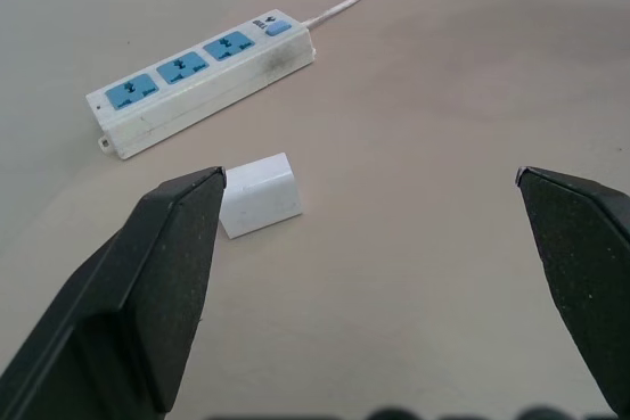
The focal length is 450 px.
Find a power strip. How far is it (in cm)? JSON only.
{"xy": [162, 99], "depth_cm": 32.2}
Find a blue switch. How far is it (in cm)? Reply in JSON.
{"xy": [278, 27], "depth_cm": 36.1}
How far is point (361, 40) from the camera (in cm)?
38.9
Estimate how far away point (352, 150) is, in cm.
29.0
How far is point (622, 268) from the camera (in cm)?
6.8
